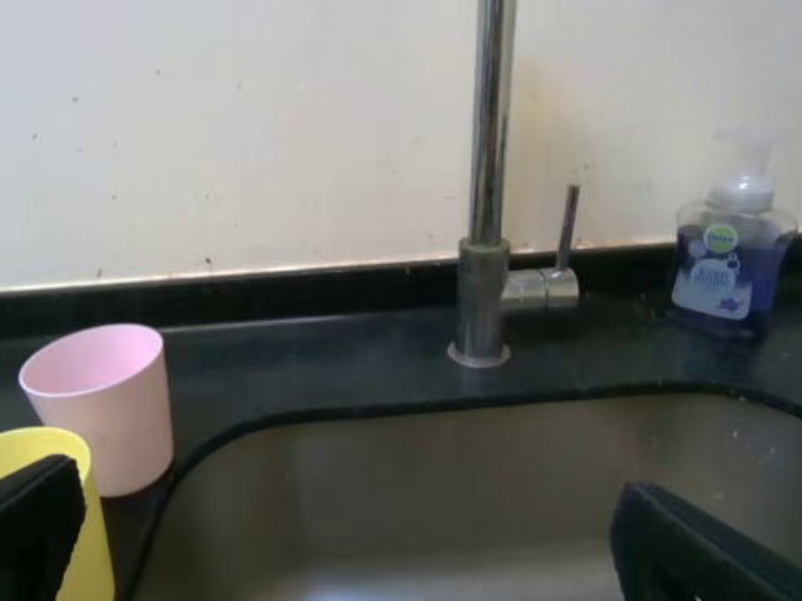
In camera coordinates, the chrome faucet has a depth of 16in.
From the lens, the pink cup seen at 79,373 is about 13in away.
To line up with the chrome faucet, the gripper must shift right.
The distance between the lens and the yellow cup seen at 2,453 is 10in.
